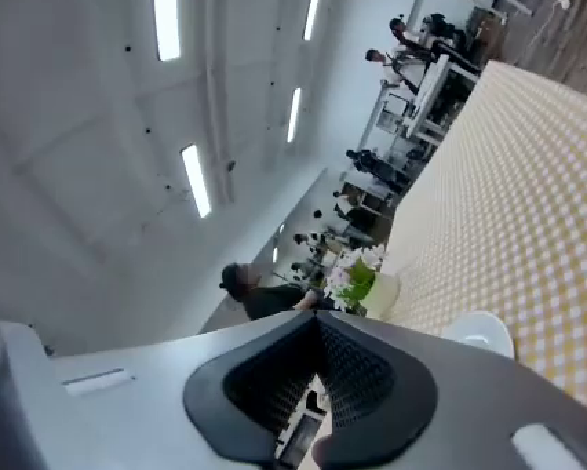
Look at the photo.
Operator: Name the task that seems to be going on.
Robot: Possibly arranging or clearing a table
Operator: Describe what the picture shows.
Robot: A tilted wide-angle view past a dark gripper shows a table with a yellow and white checked cloth, a white plate and a vase of flowers, with several people and workstations in a large room with ceiling lights behind it.
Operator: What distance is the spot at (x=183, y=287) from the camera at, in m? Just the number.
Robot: 3.55
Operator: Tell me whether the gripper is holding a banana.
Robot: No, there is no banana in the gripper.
